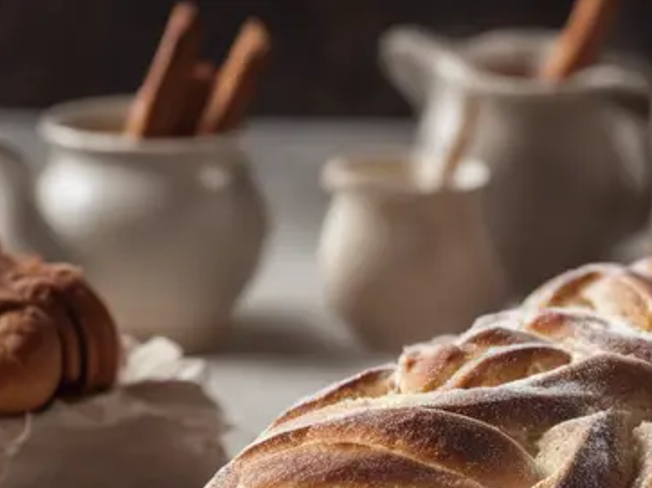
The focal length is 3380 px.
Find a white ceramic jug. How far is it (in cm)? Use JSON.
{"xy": [134, 216], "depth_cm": 133.0}
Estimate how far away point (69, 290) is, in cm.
115.9
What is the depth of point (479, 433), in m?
0.97
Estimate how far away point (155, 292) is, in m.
1.35
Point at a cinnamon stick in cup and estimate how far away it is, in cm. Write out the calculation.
Pixel: (236, 80)
Endpoints: (211, 134), (262, 22)
Span in pixels = √((262 - 211)² + (134 - 22)²) = 123 px
Real span ≈ 4.8 cm
Distance from the camera = focal length · real span / span in pixels = 3380 · 4.8 / 123 = 131.9 cm
